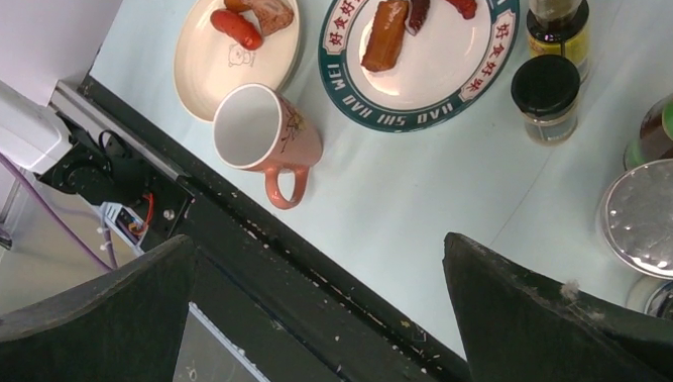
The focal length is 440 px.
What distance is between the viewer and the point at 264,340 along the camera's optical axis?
0.475 m

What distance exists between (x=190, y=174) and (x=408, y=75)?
31.7cm

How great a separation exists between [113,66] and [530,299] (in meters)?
0.752

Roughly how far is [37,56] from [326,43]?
545 millimetres

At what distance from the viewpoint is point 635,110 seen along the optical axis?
13.79 inches

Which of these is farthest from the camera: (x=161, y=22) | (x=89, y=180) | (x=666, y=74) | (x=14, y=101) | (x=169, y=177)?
(x=161, y=22)

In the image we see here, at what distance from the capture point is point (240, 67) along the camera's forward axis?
544 mm

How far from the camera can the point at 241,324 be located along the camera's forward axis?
0.492 metres

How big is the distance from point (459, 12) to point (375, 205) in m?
0.201

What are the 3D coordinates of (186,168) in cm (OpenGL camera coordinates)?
(-20.4, 3.1, -58.1)

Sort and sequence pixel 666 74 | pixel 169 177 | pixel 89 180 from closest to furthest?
pixel 666 74
pixel 89 180
pixel 169 177

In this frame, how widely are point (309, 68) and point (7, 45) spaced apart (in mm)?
522

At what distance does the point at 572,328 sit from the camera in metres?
0.075

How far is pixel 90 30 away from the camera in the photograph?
744 mm

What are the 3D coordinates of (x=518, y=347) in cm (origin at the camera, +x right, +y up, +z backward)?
(3.9, -3.4, -9.5)

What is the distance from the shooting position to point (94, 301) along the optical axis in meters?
0.085

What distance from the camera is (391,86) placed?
0.443 m

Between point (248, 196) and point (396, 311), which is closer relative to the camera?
point (396, 311)

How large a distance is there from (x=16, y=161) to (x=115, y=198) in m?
0.134

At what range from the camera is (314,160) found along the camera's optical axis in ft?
1.533

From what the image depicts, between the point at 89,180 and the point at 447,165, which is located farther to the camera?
the point at 89,180

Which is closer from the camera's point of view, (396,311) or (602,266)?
(602,266)

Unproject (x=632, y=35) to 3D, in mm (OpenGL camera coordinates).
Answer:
(240, 126, -358)
